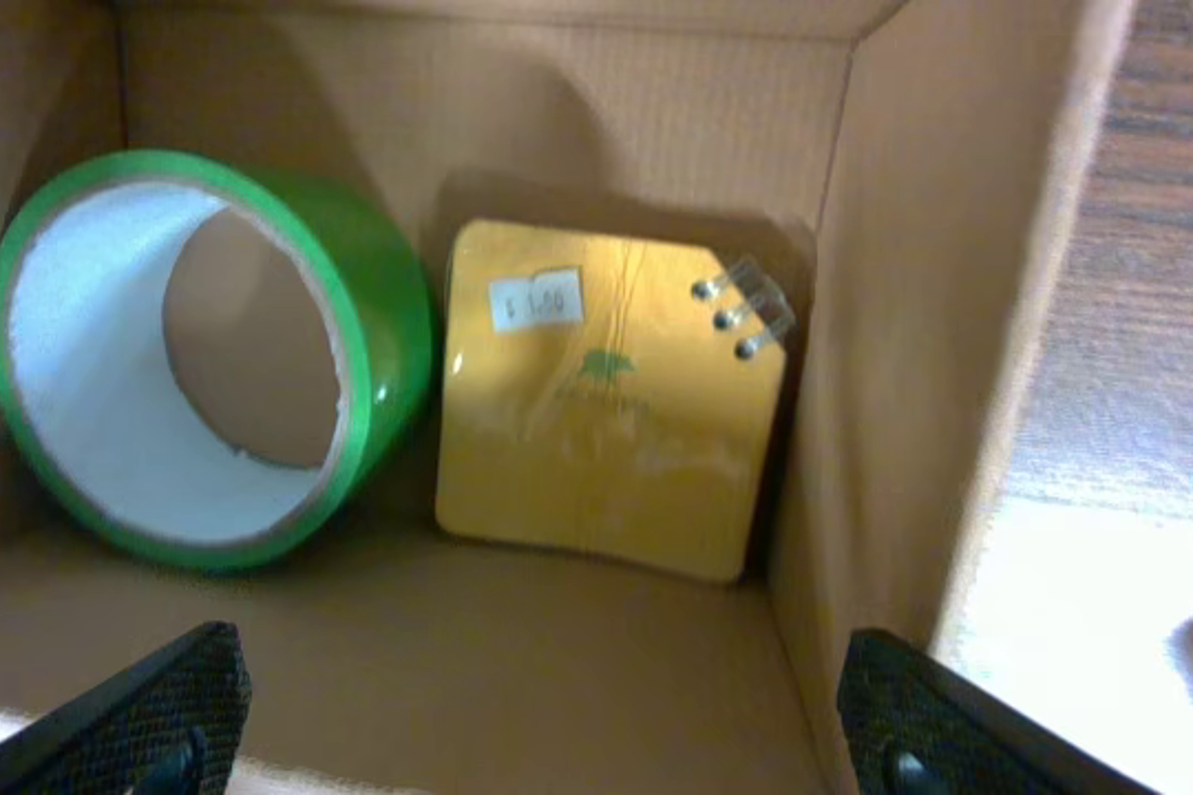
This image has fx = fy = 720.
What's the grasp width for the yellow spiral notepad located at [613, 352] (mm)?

80 mm.

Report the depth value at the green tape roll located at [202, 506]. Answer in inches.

6.9 in.

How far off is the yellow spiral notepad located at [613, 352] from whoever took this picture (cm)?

17.2 cm.

